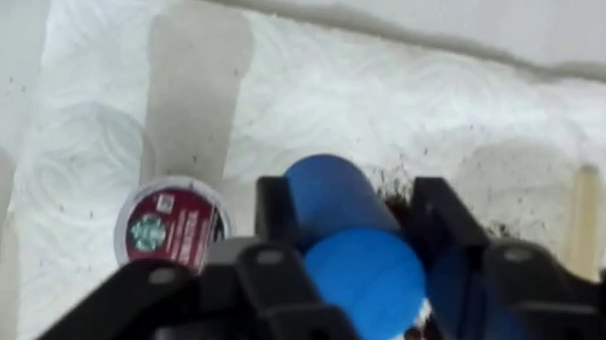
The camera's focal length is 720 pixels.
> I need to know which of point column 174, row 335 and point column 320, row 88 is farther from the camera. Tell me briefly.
Point column 320, row 88 is further.
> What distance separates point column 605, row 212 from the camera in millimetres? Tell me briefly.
Estimated at 374 mm.
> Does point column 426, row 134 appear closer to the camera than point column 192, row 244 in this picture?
no
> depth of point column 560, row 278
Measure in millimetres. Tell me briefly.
That's 128 mm.
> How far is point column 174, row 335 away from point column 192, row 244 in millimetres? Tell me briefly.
roughly 179 mm
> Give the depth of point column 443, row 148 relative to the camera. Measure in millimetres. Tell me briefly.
About 356 mm from the camera.
